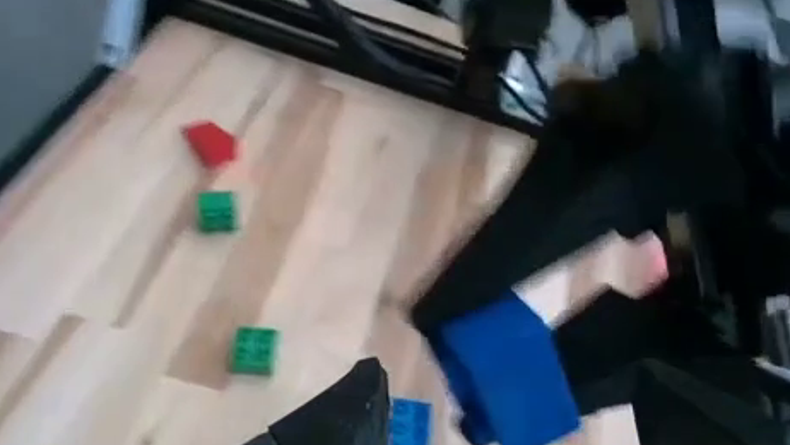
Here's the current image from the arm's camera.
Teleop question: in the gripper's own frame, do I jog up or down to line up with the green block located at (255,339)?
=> For pointing at the green block located at (255,339), the required vertical shift in the end effector's frame is down.
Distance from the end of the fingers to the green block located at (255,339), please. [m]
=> The fingertips are 0.352 meters from the green block located at (255,339).
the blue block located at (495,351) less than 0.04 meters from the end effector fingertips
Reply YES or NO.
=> YES
